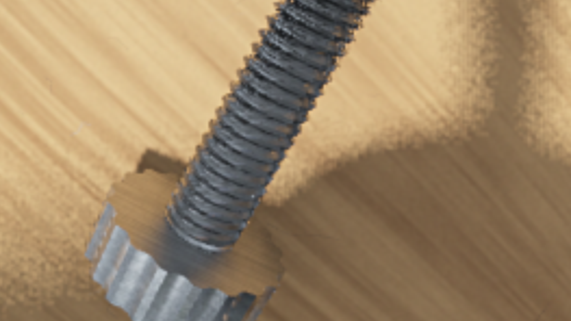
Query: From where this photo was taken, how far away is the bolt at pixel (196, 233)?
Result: Its depth is about 119 mm.
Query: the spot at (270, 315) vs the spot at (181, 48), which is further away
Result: That's the spot at (270, 315).
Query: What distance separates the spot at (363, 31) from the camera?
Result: About 129 mm from the camera.
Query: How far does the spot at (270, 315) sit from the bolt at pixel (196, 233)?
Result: About 47 mm.
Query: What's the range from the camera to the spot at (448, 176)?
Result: It's about 142 mm away.
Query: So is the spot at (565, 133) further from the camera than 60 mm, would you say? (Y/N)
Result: Y
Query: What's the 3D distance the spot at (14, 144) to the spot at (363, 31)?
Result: roughly 83 mm
